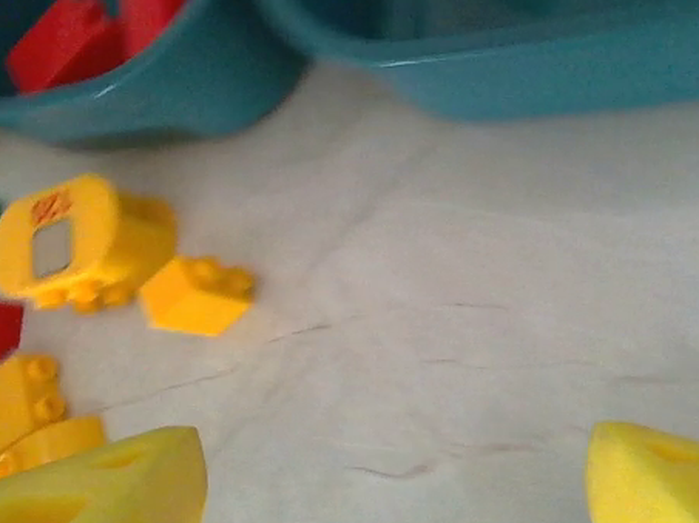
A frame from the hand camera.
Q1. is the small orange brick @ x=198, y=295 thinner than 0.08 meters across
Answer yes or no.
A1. yes

